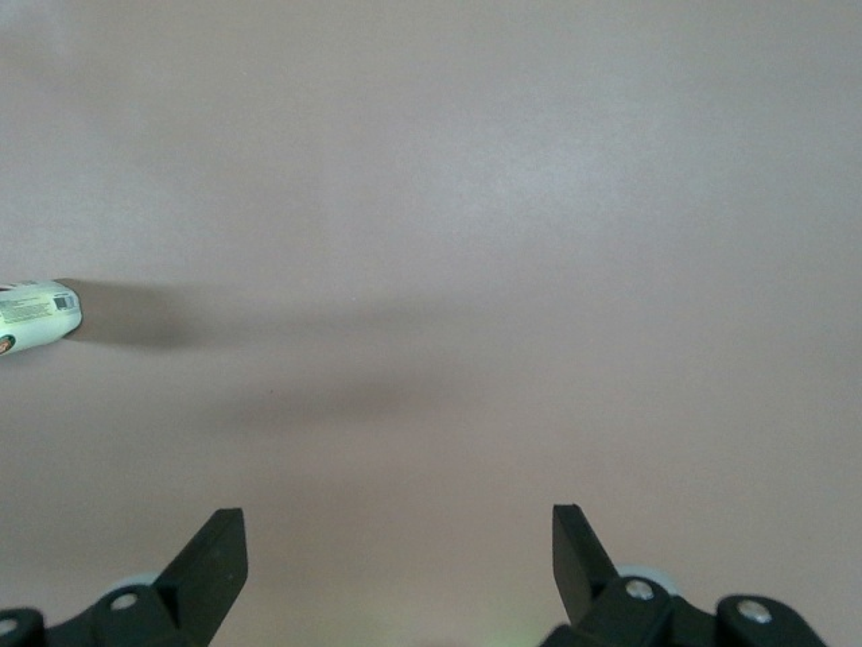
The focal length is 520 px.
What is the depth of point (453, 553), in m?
0.667
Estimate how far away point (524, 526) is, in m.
0.657
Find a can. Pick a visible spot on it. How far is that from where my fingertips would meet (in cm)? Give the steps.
Where the fingertips would meet: pixel (399, 515), depth ≈ 16.4 cm
Can: pixel (41, 310), depth ≈ 54.5 cm
Ahead = object depth − fingertip depth = 54.5 − 16.4 = 38.1 cm
Right of the fingertips ≈ -40.5 cm
Down from the fingertips ≈ -7.6 cm
Total distance = √(ahead² + right² + down²) = √(38.1² + (-40.5)² + (-7.6)²) = 56.1 cm
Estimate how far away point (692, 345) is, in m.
0.612
